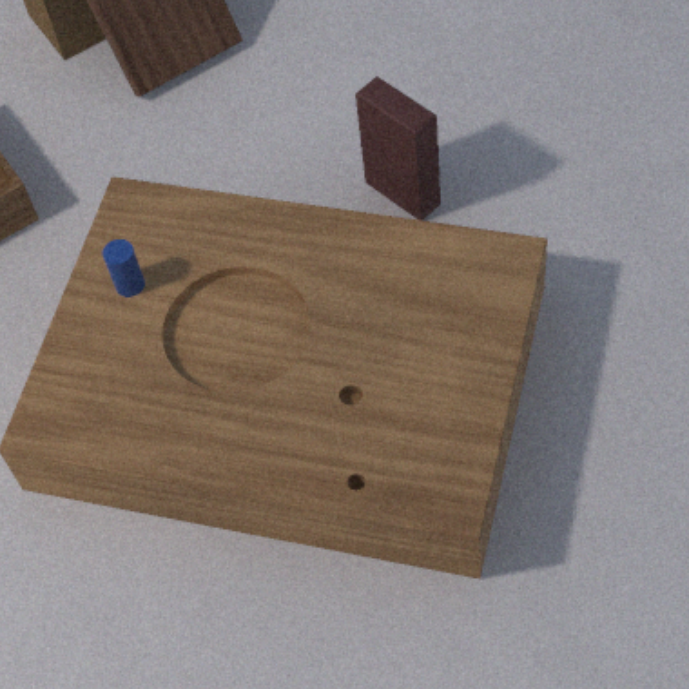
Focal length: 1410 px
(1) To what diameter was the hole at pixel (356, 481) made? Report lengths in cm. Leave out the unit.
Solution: 0.6
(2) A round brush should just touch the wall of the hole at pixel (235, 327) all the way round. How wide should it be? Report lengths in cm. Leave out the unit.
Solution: 5.3
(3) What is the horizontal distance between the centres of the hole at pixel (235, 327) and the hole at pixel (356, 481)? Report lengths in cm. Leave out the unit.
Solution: 7.7
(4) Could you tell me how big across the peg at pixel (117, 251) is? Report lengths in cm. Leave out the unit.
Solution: 1.1
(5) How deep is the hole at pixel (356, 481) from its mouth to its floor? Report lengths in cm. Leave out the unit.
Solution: 0.8
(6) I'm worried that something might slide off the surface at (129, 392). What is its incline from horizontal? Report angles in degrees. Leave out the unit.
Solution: 0
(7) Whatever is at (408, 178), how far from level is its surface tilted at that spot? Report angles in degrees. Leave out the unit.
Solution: 90
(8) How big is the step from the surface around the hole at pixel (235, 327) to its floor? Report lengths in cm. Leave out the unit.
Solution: 0.5
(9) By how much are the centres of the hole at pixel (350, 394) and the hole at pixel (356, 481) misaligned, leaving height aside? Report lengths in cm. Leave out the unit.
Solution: 3.4
